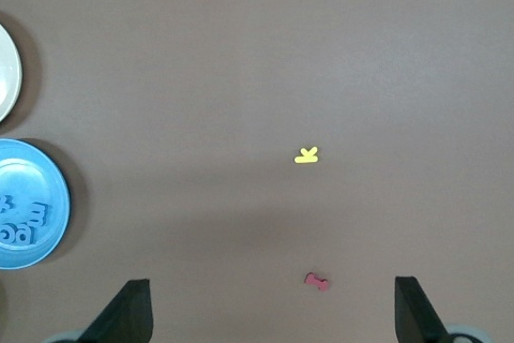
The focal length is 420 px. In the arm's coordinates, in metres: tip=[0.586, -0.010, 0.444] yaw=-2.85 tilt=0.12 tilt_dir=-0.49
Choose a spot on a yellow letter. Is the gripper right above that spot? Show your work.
Yellow letter: pixel (306, 157)
Spot straight below the gripper: (315, 164)
Offset right in the picture ≈ -0.013 m
Offset up in the picture ≈ 0.012 m
Picture right, in the arm's axes = (cos(yaw), sin(yaw)) = (cos(-2.85), sin(-2.85)) = (-0.958, -0.287)
Picture up, in the arm's axes = (-sin(yaw), cos(yaw)) = (0.287, -0.958)
Move = offset right * picture right + offset up * picture up = -0.013 * (-0.958, -0.287) + 0.012 * (0.287, -0.958) = (0.016, -0.008) m
Target = tip + move = (0.586, -0.010) + (0.016, -0.008) = (0.602, -0.018) m
Distance to move = sqrt(0.016^2 + (-0.008)^2) = 0.018 m
Lined up (within 0.02 m)? 0.018 < 0.02, so yes
